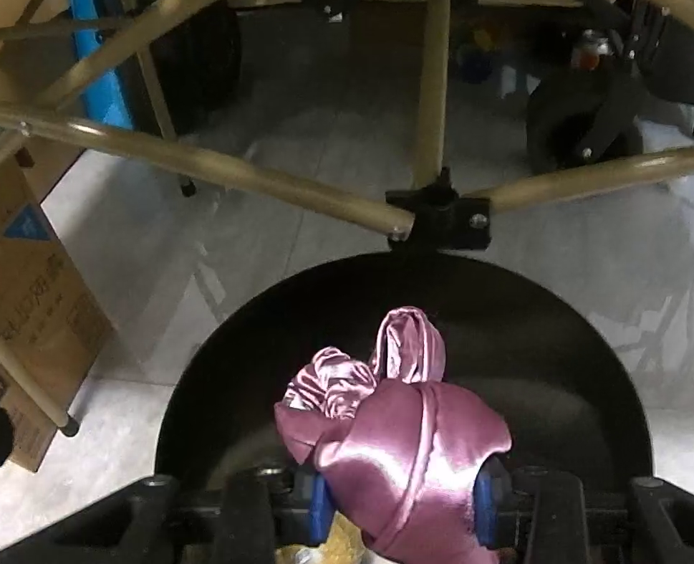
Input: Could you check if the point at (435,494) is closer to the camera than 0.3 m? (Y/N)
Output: Y
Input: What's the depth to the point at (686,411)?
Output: 0.472 m
